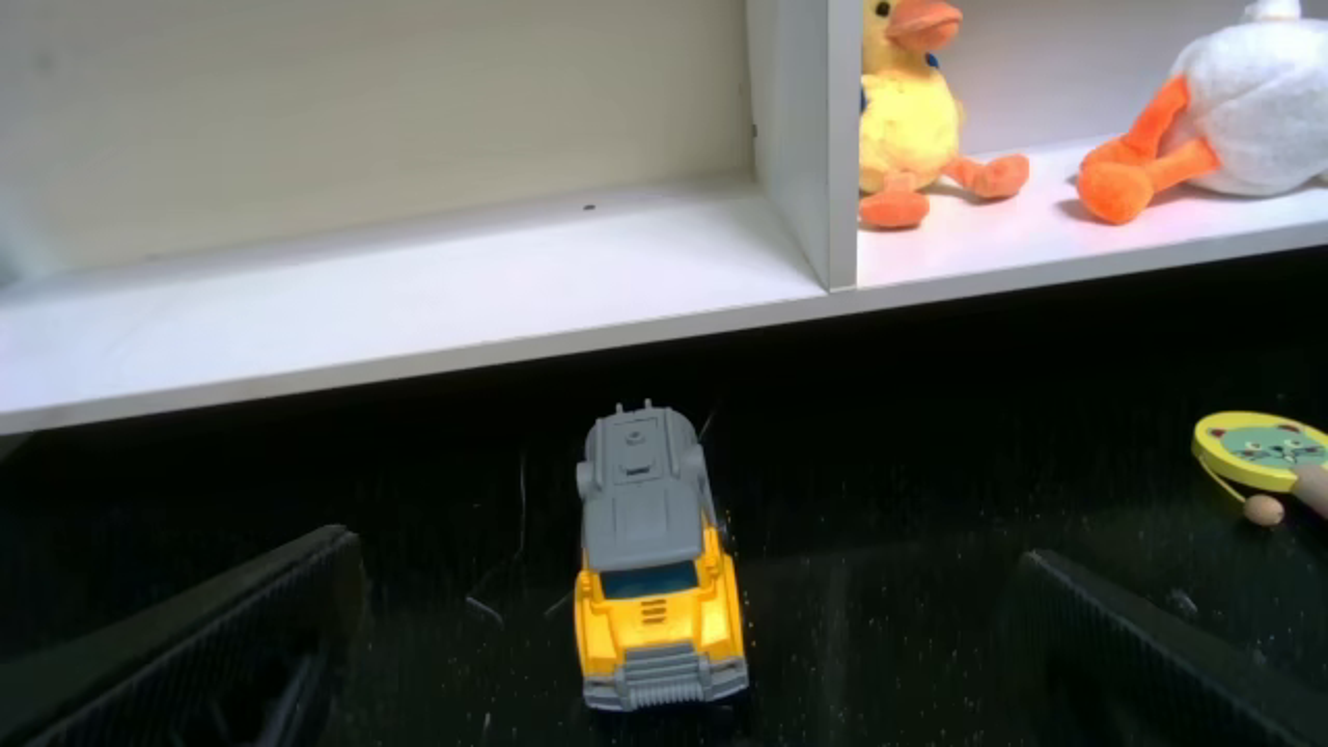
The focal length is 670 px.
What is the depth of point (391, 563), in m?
0.325
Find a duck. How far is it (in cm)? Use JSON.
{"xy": [909, 125], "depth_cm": 33.6}
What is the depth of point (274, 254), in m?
0.439
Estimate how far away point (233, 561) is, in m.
0.342
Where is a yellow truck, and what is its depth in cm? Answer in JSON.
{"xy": [656, 582], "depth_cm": 22.5}
